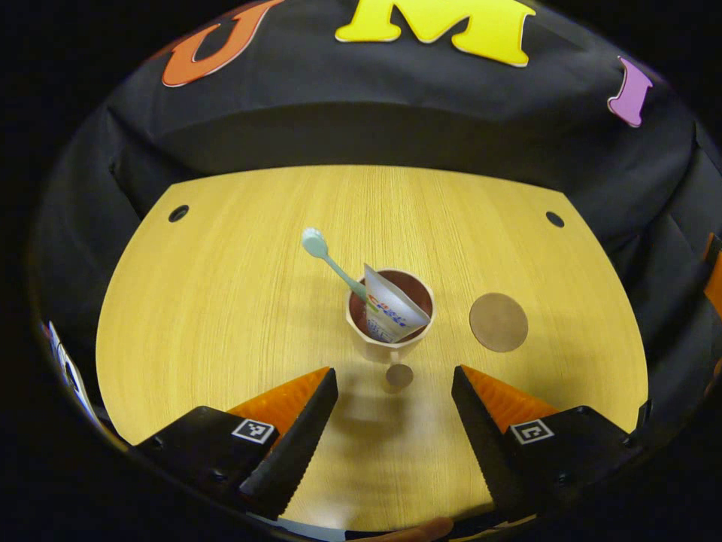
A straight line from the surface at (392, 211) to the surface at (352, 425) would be 35.6 centimeters long.
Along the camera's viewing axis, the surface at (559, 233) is 38.4 centimeters out.
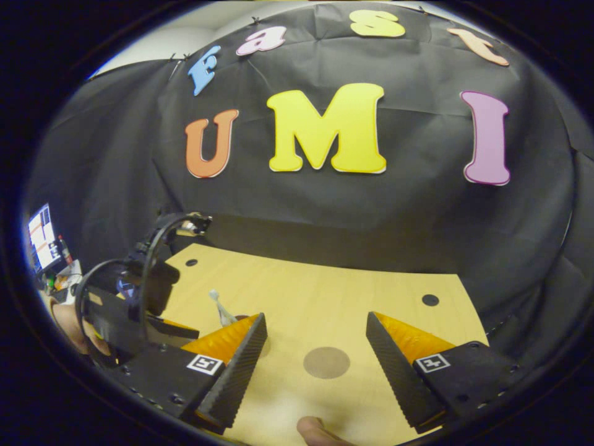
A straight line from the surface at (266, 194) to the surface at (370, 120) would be 42.5 centimeters long.
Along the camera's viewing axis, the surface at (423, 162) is 41.5 centimeters out.
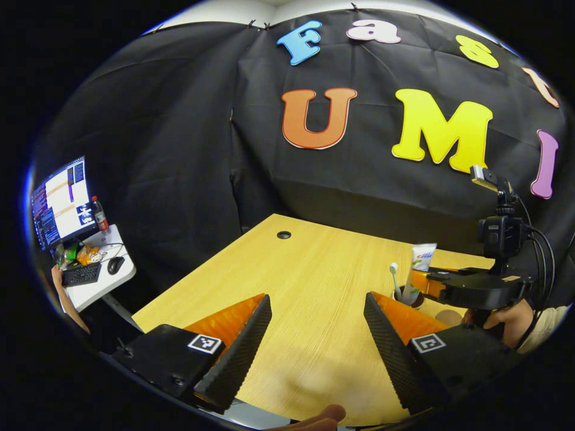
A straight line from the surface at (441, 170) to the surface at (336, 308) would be 58.4 centimeters long.
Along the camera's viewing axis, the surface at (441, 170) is 46.7 centimeters out.
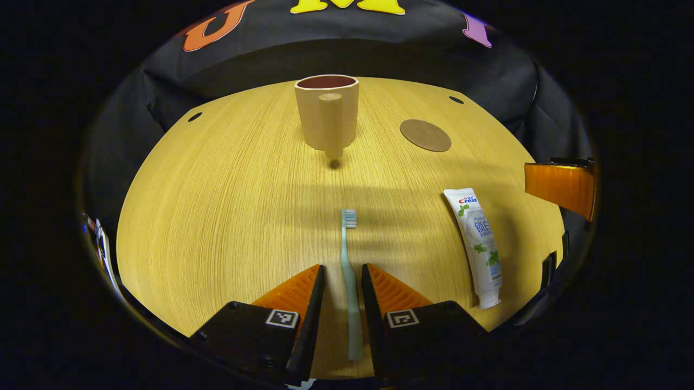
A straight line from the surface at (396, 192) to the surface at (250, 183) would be 18.5 centimeters long.
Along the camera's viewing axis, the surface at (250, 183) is 20.2 centimeters out.
